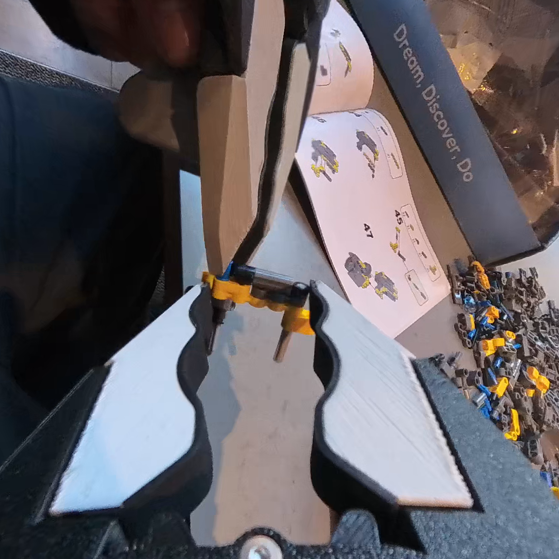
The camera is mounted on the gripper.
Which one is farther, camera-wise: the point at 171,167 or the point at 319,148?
The point at 319,148 is further away.

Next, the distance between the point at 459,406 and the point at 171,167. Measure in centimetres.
Estimated: 20.1 cm.

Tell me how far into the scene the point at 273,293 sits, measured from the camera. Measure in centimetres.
I'd say 14.8 cm.

